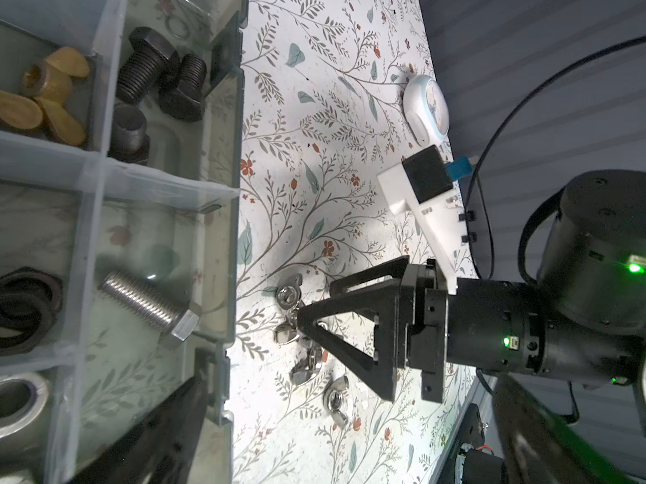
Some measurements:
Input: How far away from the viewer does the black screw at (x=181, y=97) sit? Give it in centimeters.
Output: 17.8 cm, roughly.
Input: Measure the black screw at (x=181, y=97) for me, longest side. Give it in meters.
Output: I'd say 0.040 m.
